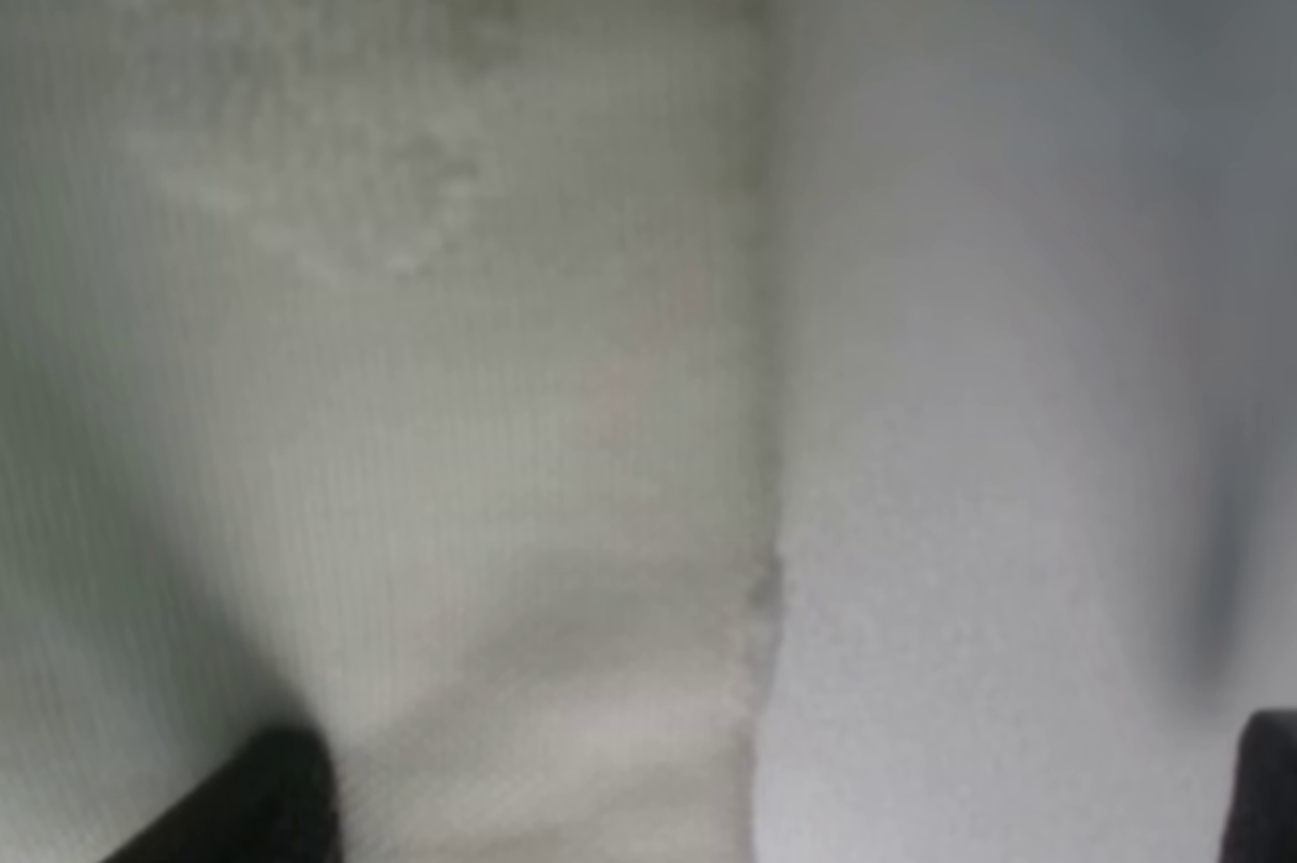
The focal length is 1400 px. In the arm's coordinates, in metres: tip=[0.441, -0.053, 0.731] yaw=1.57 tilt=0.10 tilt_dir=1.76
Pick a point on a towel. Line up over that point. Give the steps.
Towel: at (437, 453)
Going straight down, the gripper lands at: (752, 729)
Offset right in the image: about -0.027 m
Offset up in the image: about 0.030 m
Image right, in the arm's axes = (cos(yaw), sin(yaw)) = (cos(1.57), sin(1.57)) = (0.001, 1.000)
Image up, in the arm's axes = (-sin(yaw), cos(yaw)) = (-1.000, 0.001)
Move = offset right * image right + offset up * image up = -0.027 * (0.001, 1.000) + 0.030 * (-1.000, 0.001) = (-0.030, -0.027) m
Goal = tip + move = (0.441, -0.053) + (-0.030, -0.027) = (0.411, -0.080) m
Length of the move = sqrt((-0.030)^2 + (-0.027)^2) = 0.040 m
Lined up before the move (within 0.02 m)? 0.040 >= 0.02, so no
